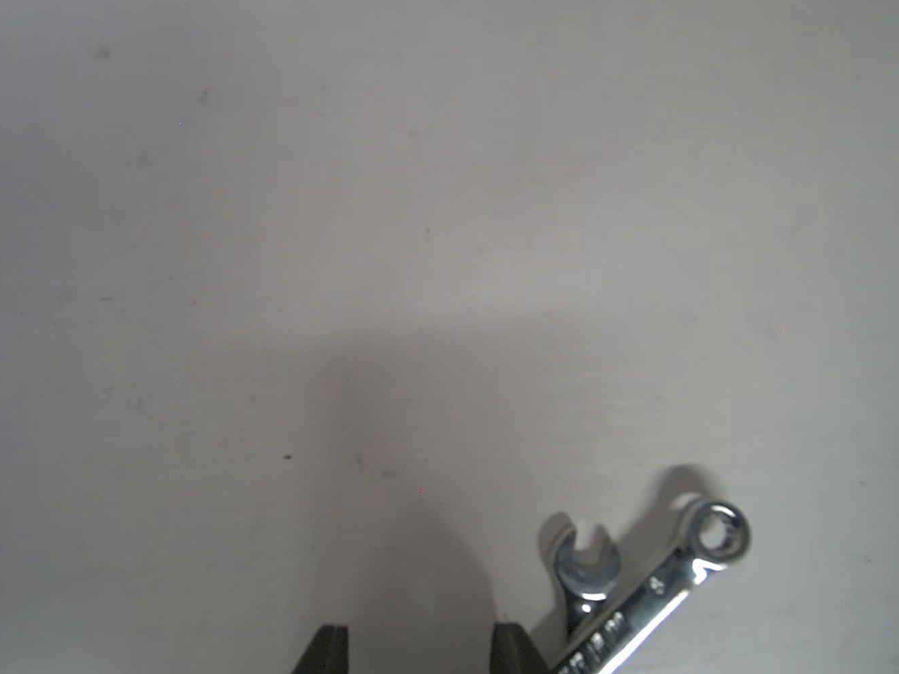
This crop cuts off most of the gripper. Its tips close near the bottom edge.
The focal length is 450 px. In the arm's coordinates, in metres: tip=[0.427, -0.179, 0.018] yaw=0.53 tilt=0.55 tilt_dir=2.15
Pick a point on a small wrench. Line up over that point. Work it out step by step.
Small wrench: at (588, 583)
Going straight down, the gripper lands at: (424, 629)
Error right in the image ≈ 0.036 m
Error up in the image ≈ 0.009 m
Image right, in the arm's axes = (cos(yaw), sin(yaw)) = (cos(0.53), sin(0.53)) = (0.863, 0.506)
Image up, in the arm's axes = (-sin(yaw), cos(yaw)) = (-0.506, 0.863)
Move = error right · image right + error up · image up = 0.036 · (0.863, 0.506) + 0.009 · (-0.506, 0.863) = (0.027, 0.026) m
New position = tip + move = (0.427, -0.179) + (0.027, 0.026) = (0.454, -0.153) m
Distance to move = √(0.027² + 0.026²) = 0.037 m
Lined up already (within 0.02 m)? 0.037 ≥ 0.02, so no
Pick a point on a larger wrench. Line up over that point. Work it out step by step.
Larger wrench: at (611, 637)
Going straight down, the gripper lands at: (424, 629)
Error right in the image ≈ 0.039 m
Error up in the image ≈ 0.000 m
Image right, in the arm's axes = (cos(yaw), sin(yaw)) = (cos(0.53), sin(0.53)) = (0.863, 0.506)
Image up, in the arm's axes = (-sin(yaw), cos(yaw)) = (-0.506, 0.863)
Move = error right · image right + error up · image up = 0.039 · (0.863, 0.506) + 0.000 · (-0.506, 0.863) = (0.034, 0.020) m
New position = tip + move = (0.427, -0.179) + (0.034, 0.020) = (0.461, -0.159) m
Distance to move = √(0.034² + 0.020²) = 0.039 m
Lined up already (within 0.02 m)? 0.039 ≥ 0.02, so no
